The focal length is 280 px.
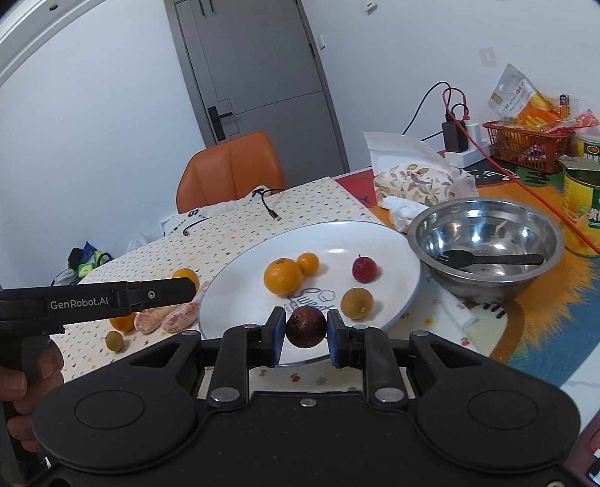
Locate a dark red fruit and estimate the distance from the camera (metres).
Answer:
[306,326], 0.123 metres

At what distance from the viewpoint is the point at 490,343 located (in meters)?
0.17

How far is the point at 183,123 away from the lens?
1.55 meters

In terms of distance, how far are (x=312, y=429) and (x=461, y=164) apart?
1.956 feet

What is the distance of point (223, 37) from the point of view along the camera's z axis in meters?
1.37

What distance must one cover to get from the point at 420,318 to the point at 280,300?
139 mm

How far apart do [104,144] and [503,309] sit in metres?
2.13

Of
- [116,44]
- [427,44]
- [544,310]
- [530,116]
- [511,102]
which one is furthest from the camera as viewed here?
[116,44]

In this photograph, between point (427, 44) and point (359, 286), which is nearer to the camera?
point (359, 286)

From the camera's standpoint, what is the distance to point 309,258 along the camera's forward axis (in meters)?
0.30

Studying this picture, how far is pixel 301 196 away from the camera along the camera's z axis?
1.930ft

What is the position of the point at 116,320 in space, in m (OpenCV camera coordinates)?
(-0.248, 0.095, 0.290)

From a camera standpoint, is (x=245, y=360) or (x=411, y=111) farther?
(x=411, y=111)

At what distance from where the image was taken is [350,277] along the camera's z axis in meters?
0.28

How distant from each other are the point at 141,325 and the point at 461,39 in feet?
3.16

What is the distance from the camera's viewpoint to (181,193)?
1.03 metres

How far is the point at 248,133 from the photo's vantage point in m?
1.68

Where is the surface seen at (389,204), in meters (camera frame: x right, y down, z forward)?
(0.102, -0.054, 0.344)
